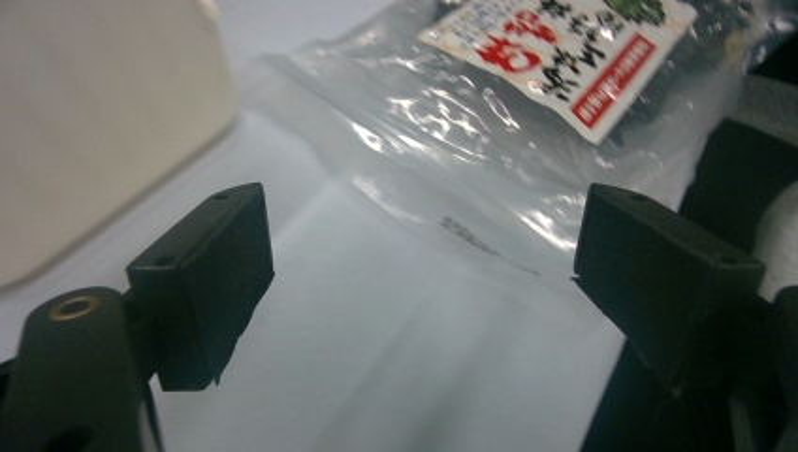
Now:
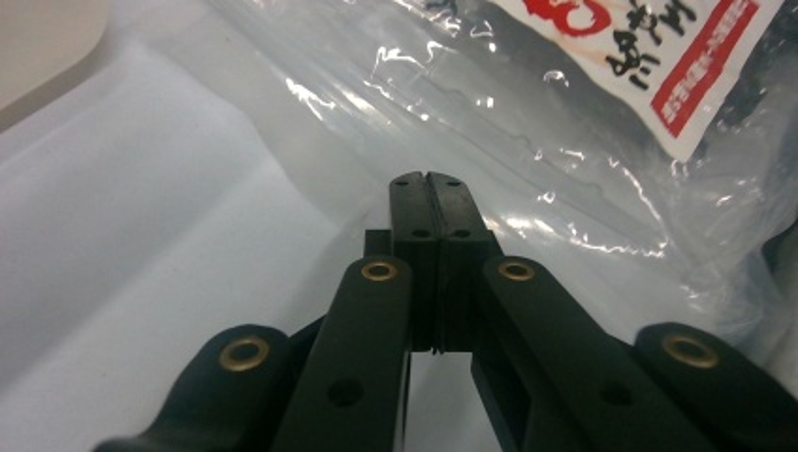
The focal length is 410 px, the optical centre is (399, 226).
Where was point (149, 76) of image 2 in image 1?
[257, 135]
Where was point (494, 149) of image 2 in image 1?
[484, 160]
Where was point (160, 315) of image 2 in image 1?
[278, 267]
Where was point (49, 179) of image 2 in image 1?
[206, 197]
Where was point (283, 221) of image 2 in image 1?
[347, 211]
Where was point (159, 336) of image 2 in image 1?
[278, 278]
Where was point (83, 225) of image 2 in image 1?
hidden
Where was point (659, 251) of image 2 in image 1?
hidden
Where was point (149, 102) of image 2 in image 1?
[259, 150]
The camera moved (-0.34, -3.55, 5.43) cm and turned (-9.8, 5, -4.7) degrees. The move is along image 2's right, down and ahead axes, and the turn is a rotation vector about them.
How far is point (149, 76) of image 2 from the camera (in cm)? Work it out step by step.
In image 1: (257, 135)
Lens distortion: small
With the camera's turn undone = (257, 135) rotated by (9.8, -5, 4.7) degrees = (218, 39)
Parallax in x = 218 − 149 = 69 px
Pixels from centre = 218 − 399 = -181 px
Depth = (focal length × move right − pixels from centre × move ahead) ÷ parallax = (410 × (-0.34) − (-181) × 5.43) ÷ 69 = (-139.4 − (-982.83)) ÷ 69 = 843.43 ÷ 69 = 12.2 cm
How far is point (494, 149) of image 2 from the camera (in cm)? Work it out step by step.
In image 1: (484, 160)
Lens distortion: small
With the camera's turn undone = (484, 160) rotated by (9.8, -5, 4.7) degrees = (458, 93)
Parallax in y = 93 − 149 = -56 px
Pixels from centre = 93 − 226 = -133 px
Depth = (focal length × move down − pixels from centre × move ahead) ÷ parallax = (410 × (-3.55) − (-133) × 5.43) ÷ (-56) = (-1455.5 − (-722.19)) ÷ (-56) = -733.31 ÷ (-56) = 13.1 cm
